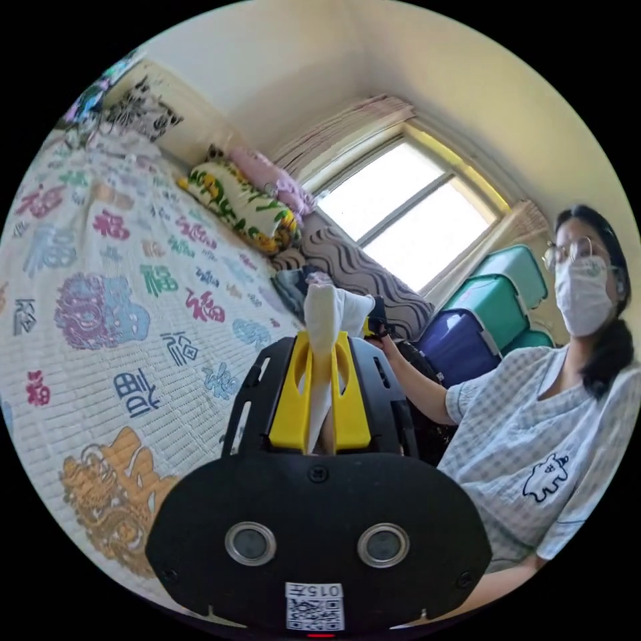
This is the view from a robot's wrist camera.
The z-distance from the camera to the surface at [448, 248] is 1.42 m.
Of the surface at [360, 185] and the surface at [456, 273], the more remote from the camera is the surface at [360, 185].
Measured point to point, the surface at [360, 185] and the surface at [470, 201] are 1.16 m apart.
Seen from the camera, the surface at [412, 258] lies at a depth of 1.53 m.
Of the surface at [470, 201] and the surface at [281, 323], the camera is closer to the surface at [281, 323].
